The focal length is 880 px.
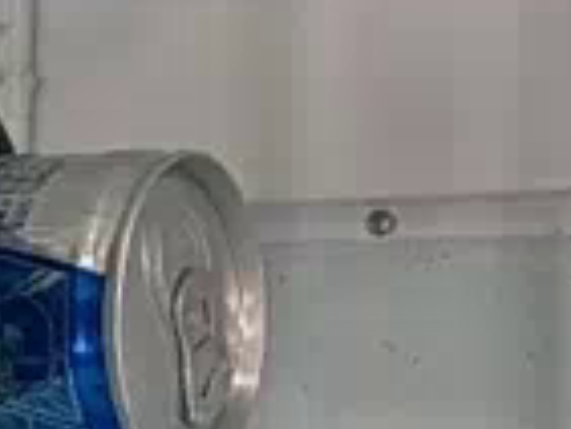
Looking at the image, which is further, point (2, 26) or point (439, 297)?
point (2, 26)

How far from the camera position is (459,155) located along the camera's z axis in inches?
10.42

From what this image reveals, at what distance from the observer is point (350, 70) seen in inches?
11.00

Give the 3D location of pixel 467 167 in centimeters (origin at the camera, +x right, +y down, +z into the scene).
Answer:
(5.4, -1.3, 26.3)

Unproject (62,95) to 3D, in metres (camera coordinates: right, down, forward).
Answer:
(-0.078, -0.041, 0.314)

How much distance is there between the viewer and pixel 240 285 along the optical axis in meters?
0.149

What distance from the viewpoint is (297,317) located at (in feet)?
0.961

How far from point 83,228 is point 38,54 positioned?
21.0cm

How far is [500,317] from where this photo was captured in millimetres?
270

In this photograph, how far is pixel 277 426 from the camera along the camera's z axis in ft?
0.951

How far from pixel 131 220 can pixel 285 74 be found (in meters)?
0.166

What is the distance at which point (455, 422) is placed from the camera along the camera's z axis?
0.888 feet

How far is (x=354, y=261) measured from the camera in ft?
0.949

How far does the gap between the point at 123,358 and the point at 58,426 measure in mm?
14

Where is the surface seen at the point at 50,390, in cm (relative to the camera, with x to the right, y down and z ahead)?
(-3.3, 2.5, 12.2)

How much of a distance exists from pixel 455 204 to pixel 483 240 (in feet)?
0.055

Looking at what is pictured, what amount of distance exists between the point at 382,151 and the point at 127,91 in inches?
3.64

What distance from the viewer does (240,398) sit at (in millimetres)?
148

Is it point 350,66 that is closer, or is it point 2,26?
point 350,66

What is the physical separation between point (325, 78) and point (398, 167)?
0.038 meters
